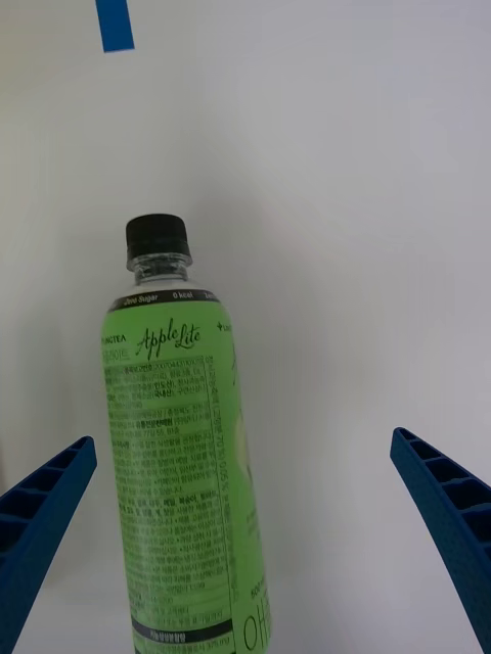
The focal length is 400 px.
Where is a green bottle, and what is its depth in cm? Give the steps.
Location: (179, 450)
Endpoints: (111, 445), (244, 429)
Size in the image = sqrt((244 - 111)^2 + (445 - 429)^2) = 134 px
Physical size: about 6.0 cm
Distance = focal length * physical size / size in the image = 400 * 6.0 / 134 = 17.9 cm
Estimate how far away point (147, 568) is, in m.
0.163
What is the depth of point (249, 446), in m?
0.229
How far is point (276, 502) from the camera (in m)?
0.227
